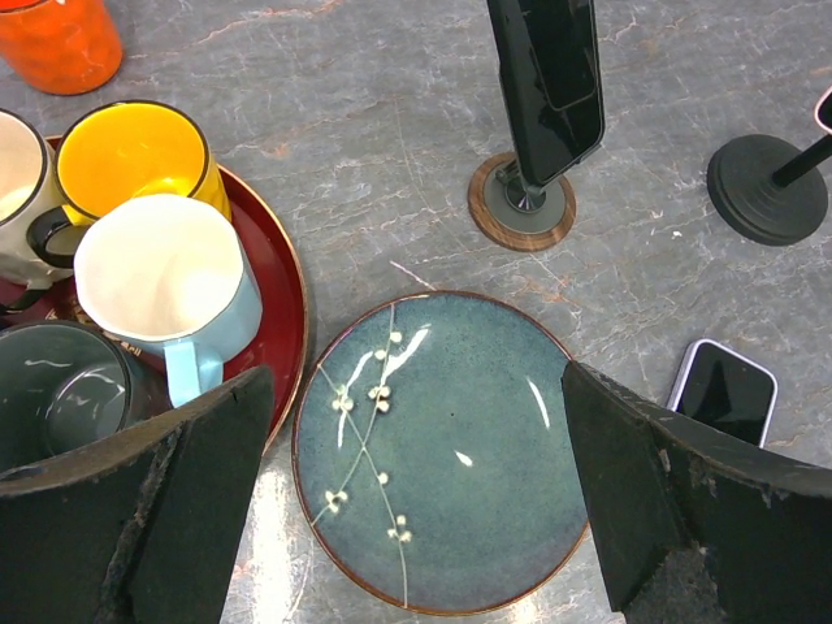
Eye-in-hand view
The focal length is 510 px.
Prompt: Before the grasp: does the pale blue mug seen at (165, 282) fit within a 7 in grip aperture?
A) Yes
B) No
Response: A

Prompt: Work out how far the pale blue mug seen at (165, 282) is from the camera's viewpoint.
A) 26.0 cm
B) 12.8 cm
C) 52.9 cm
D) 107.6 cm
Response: A

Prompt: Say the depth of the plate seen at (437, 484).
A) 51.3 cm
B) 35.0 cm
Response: B

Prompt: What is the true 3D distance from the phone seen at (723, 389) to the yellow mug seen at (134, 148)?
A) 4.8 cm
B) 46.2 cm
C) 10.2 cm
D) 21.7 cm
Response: B

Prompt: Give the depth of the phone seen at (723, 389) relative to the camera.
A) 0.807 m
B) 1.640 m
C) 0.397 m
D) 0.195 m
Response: C

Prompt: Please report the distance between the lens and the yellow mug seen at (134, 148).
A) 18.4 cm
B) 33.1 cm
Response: B

